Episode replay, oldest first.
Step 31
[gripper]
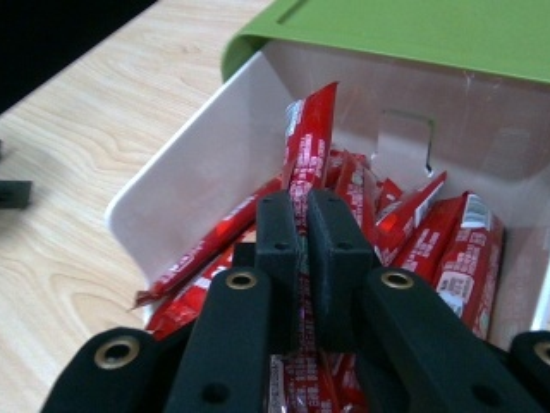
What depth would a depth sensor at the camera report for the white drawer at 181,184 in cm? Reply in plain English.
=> I'd say 16.2 centimeters.
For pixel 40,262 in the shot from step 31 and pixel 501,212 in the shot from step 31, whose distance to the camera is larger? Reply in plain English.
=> Pixel 40,262 in the shot from step 31 is the farther one.
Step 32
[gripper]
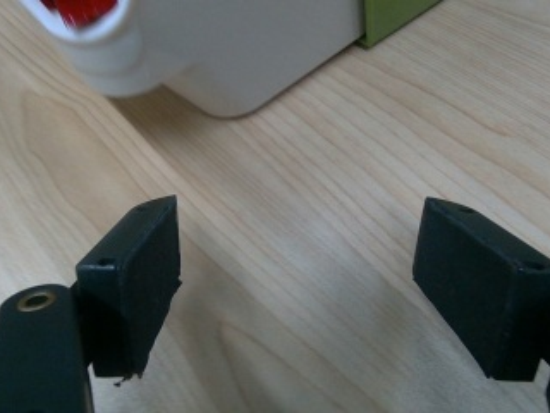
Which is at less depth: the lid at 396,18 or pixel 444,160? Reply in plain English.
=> That would be pixel 444,160.
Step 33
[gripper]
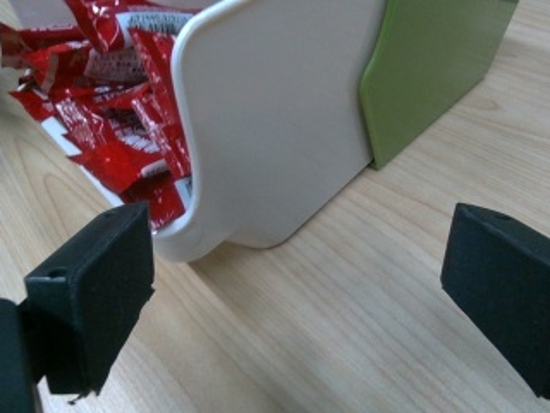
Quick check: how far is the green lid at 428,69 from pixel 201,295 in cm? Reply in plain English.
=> They're about 14.4 centimeters apart.
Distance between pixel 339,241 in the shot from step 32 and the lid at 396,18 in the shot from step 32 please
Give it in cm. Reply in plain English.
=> Roughly 11.3 centimeters.
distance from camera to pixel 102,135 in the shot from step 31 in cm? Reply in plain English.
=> It's 36.0 centimeters away.
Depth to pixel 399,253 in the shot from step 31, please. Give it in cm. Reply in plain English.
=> Around 16.5 centimeters.
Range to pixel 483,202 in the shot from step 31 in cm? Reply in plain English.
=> 19.3 centimeters or so.
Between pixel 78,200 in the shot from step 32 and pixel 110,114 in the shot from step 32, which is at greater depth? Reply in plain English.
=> Pixel 110,114 in the shot from step 32, it's more distant.
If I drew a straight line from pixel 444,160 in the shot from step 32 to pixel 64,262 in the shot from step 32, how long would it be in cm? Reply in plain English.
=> 13.6 centimeters
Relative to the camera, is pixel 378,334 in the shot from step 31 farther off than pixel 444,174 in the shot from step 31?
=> no
